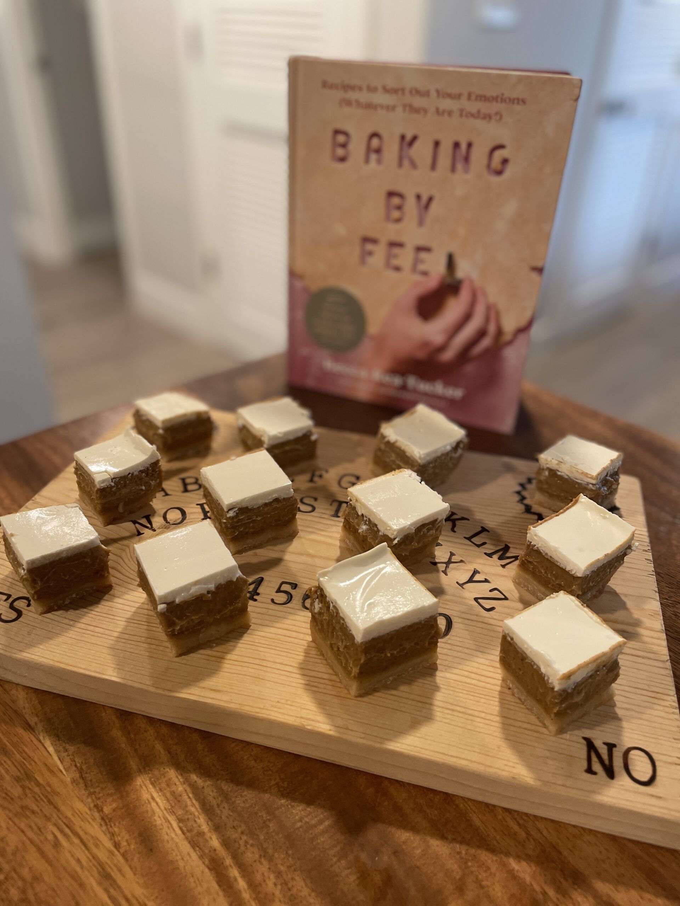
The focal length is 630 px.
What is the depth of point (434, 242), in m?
0.424
